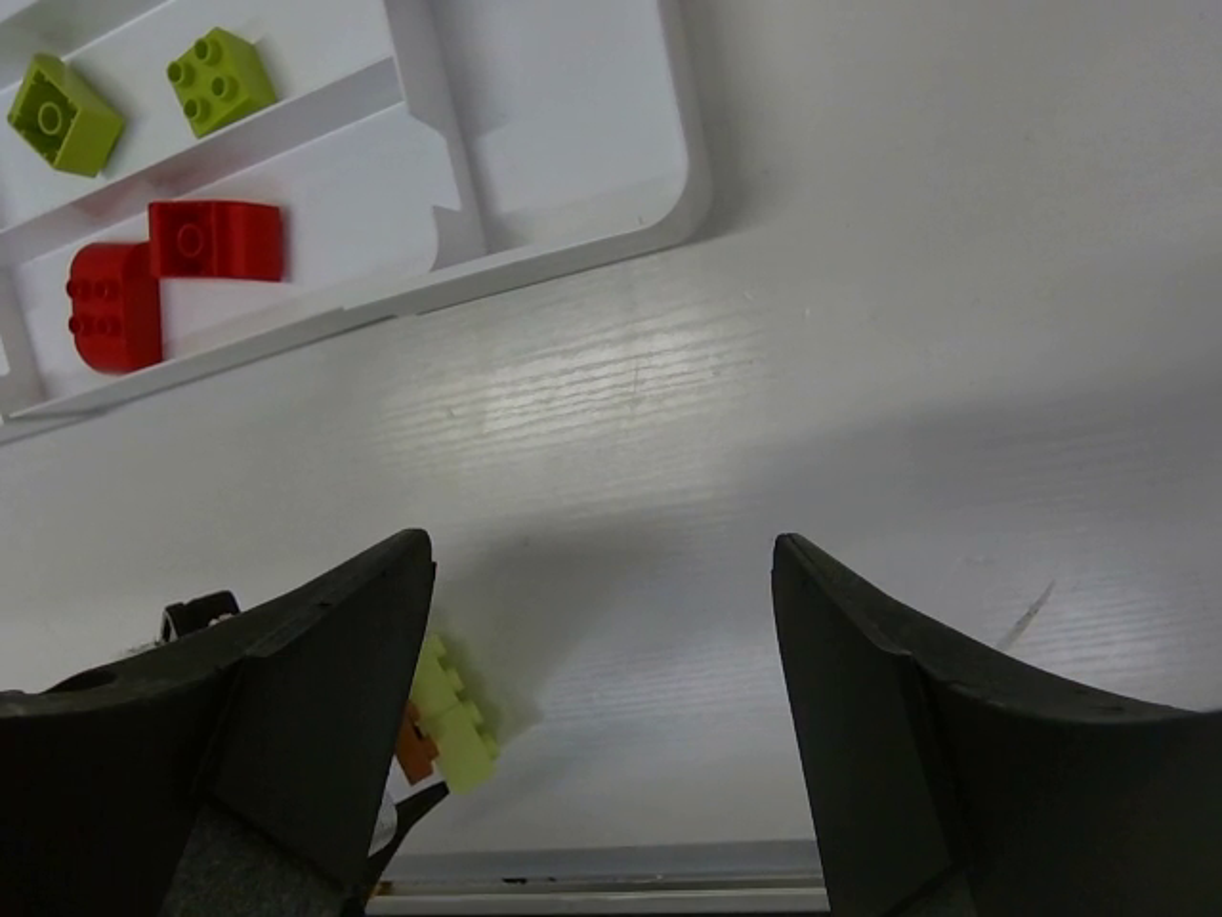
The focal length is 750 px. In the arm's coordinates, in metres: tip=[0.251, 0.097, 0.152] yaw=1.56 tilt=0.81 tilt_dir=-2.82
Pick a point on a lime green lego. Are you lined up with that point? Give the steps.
Lime green lego: at (62, 115)
Going straight down, the gripper lands at: (738, 464)
Offset right in the image ~ -0.292 m
Offset up in the image ~ 0.145 m
Image right, in the arm's axes = (cos(yaw), sin(yaw)) = (cos(1.56), sin(1.56)) = (0.011, 1.000)
Image up, in the arm's axes = (-sin(yaw), cos(yaw)) = (-1.000, 0.011)
Move = offset right * image right + offset up * image up = -0.292 * (0.011, 1.000) + 0.145 * (-1.000, 0.011) = (-0.148, -0.290) m
Target = tip + move = (0.251, 0.097) + (-0.148, -0.290) = (0.103, -0.193) m
Length of the move = sqrt((-0.148)**2 + (-0.290)**2) = 0.326 m
Lined up (within 0.02 m)? 0.326 >= 0.02, so no
